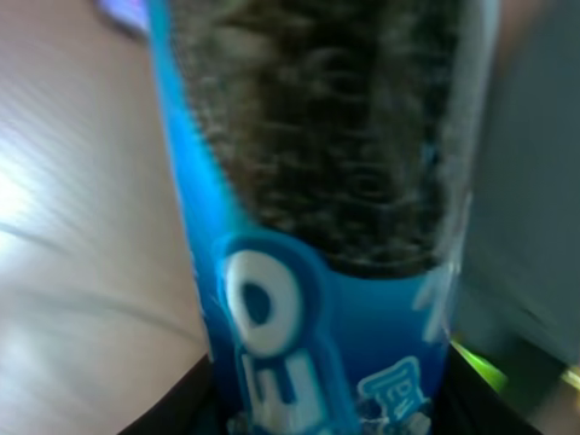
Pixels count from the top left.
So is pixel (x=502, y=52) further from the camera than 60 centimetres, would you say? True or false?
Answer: false
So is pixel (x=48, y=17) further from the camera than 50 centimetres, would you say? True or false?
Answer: false
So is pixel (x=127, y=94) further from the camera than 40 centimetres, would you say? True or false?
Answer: false
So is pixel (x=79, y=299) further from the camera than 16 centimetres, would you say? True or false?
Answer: true
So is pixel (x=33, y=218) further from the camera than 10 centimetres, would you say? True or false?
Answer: true
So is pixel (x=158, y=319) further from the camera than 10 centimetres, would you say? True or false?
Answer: true
